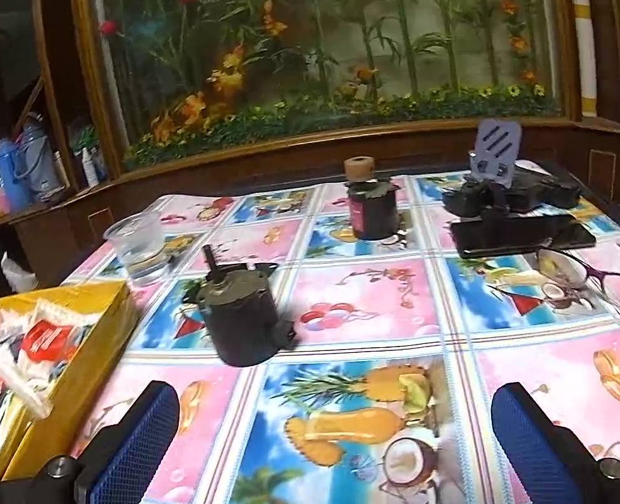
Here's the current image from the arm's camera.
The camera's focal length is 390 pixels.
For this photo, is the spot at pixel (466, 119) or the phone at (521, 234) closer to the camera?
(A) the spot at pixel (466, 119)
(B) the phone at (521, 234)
(B) the phone at (521, 234)
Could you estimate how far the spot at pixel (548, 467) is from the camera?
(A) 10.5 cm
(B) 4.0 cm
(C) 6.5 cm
(C) 6.5 cm
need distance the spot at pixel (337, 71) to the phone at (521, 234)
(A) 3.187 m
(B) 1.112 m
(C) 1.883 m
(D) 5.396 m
(B) 1.112 m
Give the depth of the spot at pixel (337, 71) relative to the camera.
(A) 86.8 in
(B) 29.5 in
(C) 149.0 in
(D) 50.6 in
(D) 50.6 in
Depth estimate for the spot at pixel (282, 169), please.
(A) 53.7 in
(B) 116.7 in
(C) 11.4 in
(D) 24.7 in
(A) 53.7 in
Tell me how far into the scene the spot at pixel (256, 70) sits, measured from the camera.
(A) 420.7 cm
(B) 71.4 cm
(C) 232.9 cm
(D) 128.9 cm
(D) 128.9 cm
